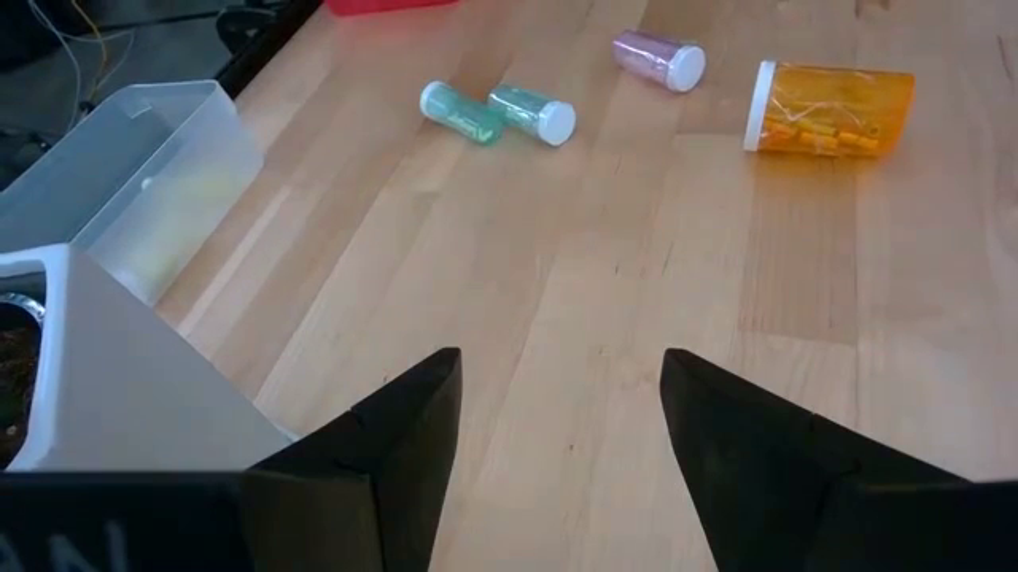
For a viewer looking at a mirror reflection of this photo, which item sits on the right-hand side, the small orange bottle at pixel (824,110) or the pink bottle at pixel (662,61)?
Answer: the pink bottle
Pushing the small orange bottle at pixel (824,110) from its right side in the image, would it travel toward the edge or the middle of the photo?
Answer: the middle
